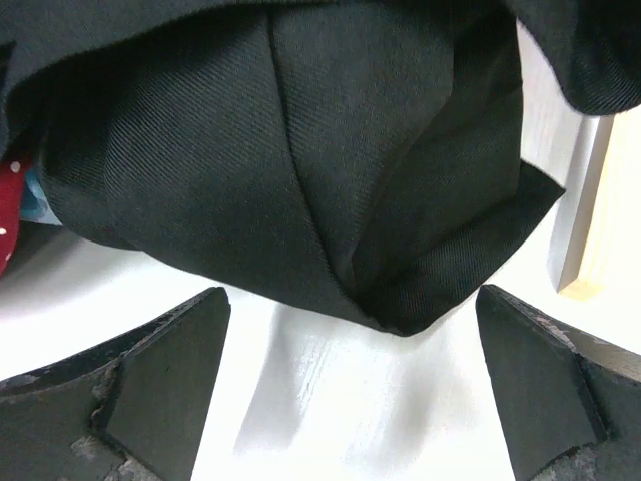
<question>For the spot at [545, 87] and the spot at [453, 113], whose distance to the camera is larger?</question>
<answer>the spot at [545, 87]</answer>
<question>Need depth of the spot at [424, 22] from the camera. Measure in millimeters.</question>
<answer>95mm</answer>
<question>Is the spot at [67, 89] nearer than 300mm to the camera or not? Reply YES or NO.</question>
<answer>YES</answer>
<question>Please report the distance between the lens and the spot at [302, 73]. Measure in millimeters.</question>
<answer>98mm</answer>
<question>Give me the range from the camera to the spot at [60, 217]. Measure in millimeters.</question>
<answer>134mm</answer>
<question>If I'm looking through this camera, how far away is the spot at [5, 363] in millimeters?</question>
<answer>210mm</answer>
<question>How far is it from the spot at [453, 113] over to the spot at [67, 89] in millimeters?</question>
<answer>105mm</answer>
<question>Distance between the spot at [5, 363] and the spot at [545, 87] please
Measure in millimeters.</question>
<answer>308mm</answer>
